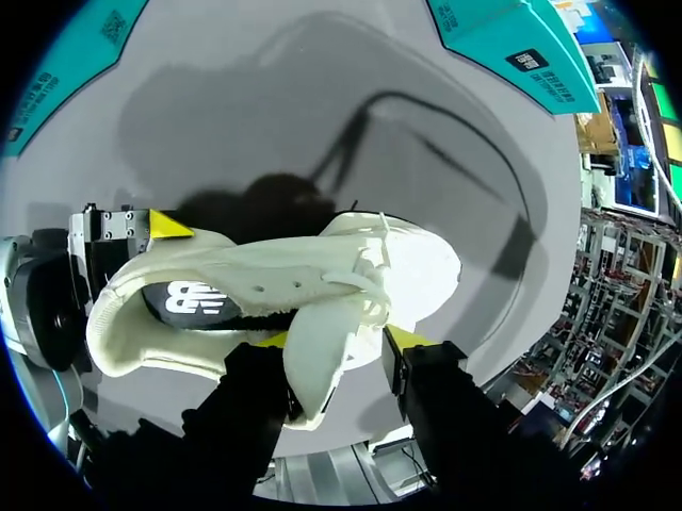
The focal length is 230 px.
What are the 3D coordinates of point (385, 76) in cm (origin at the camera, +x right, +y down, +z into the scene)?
(4.0, -17.0, 17.8)

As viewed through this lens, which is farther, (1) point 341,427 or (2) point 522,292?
(2) point 522,292

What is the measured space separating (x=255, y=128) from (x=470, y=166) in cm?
23.5

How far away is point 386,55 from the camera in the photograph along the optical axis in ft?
0.565

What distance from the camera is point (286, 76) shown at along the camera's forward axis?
15.4 cm

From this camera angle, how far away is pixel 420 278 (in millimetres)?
171

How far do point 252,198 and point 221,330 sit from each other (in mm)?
109

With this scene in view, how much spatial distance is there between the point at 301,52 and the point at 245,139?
102mm

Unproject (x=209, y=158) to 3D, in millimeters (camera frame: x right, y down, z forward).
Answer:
(-114, -72, 154)

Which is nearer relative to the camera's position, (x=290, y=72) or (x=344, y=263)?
(x=344, y=263)

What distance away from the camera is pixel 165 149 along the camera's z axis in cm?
13.7

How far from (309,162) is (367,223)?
0.232 feet

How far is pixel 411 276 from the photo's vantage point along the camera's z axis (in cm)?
16.8

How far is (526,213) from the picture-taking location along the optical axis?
0.286 meters

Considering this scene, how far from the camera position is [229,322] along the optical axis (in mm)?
148

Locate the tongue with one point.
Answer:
[326,357]

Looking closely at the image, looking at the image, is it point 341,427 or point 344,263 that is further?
point 341,427

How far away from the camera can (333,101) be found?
0.565 feet
